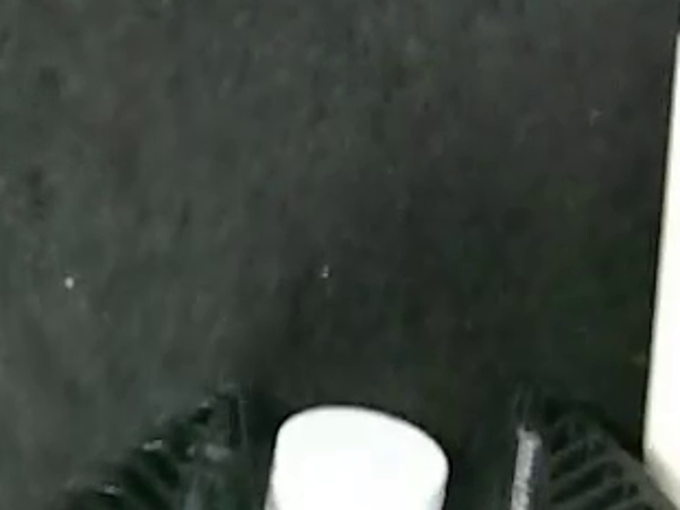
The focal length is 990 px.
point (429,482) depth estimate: 11.4 cm
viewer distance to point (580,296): 11.5 cm
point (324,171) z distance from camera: 11.2 cm
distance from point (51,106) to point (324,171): 3.1 cm
